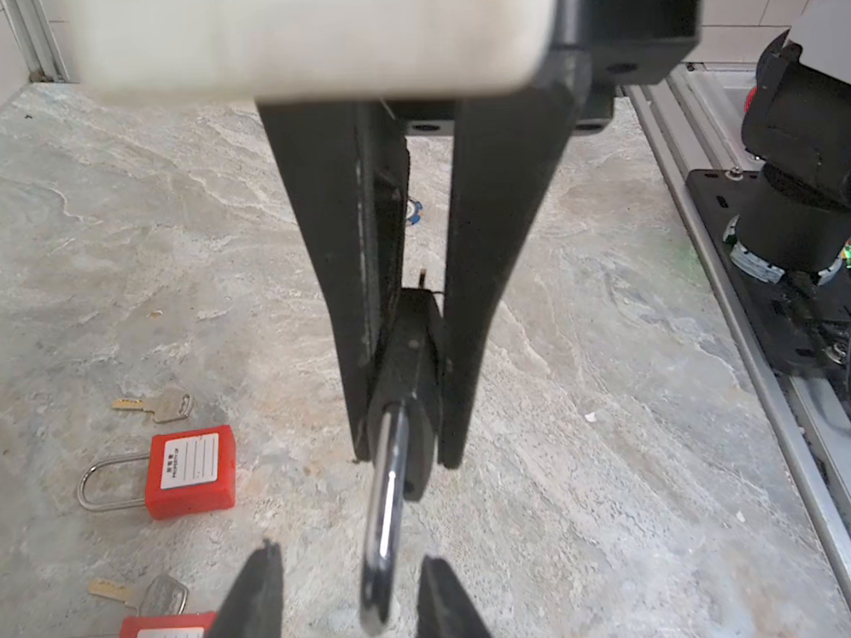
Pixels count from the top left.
**Swinging the camera left or right: which one points it more at the key @ (171, 408)?**
Left

**Which way must the camera pan, right or left, for the red padlock @ (194, 457) to arrive at the middle of the frame?**
Left

